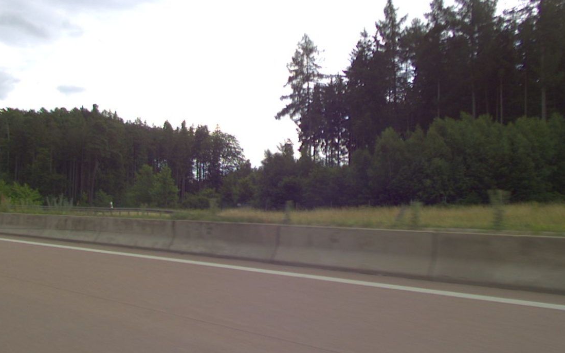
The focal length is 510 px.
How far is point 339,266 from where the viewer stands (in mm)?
9902

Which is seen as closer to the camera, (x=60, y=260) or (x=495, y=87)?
(x=60, y=260)

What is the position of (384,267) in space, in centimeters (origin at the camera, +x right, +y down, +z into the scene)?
(185, 162, 940)

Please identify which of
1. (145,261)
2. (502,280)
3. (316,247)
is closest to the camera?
(502,280)

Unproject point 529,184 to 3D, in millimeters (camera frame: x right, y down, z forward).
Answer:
(24174, 792, 51565)

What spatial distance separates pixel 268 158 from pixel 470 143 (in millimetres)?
27902

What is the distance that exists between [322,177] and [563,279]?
5837cm

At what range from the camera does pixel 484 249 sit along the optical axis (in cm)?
851

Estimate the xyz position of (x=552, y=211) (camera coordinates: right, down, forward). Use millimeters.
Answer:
(22489, 2861, 43991)

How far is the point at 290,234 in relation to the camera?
1093 centimetres

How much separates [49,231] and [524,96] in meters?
71.5

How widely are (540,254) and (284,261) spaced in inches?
189

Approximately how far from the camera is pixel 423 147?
63.6 m

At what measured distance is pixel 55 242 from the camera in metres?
16.7

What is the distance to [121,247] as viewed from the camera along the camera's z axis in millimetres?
14346

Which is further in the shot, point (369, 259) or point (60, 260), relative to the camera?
point (60, 260)

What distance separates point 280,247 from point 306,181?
180 feet

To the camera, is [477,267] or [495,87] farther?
[495,87]

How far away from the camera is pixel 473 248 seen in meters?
8.61

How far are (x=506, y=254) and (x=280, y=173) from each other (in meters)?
62.8

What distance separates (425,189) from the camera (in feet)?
183

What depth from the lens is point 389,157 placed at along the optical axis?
59.7m

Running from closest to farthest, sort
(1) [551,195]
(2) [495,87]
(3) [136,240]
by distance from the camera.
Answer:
1. (3) [136,240]
2. (1) [551,195]
3. (2) [495,87]
